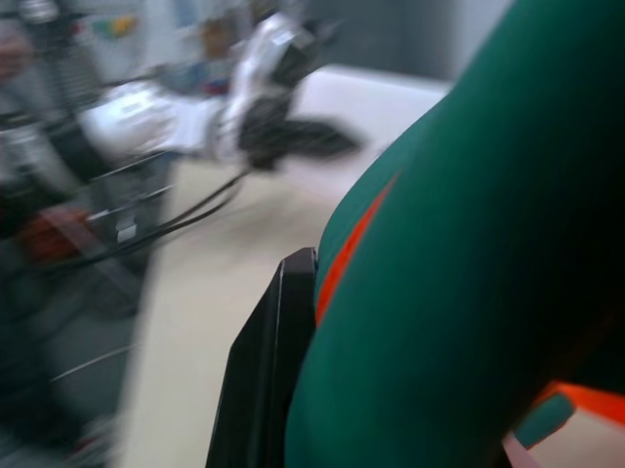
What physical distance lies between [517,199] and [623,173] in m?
0.012

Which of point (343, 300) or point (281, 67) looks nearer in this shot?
point (343, 300)

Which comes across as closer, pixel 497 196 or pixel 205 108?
pixel 497 196

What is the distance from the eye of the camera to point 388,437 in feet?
0.182

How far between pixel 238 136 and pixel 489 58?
26.6 cm

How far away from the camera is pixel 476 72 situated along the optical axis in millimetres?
53

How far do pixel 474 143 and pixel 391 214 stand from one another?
0.051ft

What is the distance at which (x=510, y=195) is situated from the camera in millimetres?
49

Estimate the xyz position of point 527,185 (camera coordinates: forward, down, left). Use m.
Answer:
(0.049, -0.006, -0.028)

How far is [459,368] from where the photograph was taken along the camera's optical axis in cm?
5.2

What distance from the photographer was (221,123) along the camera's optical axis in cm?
31.0

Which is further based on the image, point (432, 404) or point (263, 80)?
point (263, 80)

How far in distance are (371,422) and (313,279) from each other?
0.029m

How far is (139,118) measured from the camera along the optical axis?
0.342 meters

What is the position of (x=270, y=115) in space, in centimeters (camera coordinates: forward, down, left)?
(29.0, -8.9, 2.8)

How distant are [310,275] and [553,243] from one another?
4.3 centimetres

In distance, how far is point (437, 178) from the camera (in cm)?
5.4

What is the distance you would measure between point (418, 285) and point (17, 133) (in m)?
0.398

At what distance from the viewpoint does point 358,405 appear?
0.187 ft

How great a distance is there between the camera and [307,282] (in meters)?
0.075

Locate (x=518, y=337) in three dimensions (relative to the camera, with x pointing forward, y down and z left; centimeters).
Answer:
(5.0, 1.4, -2.8)
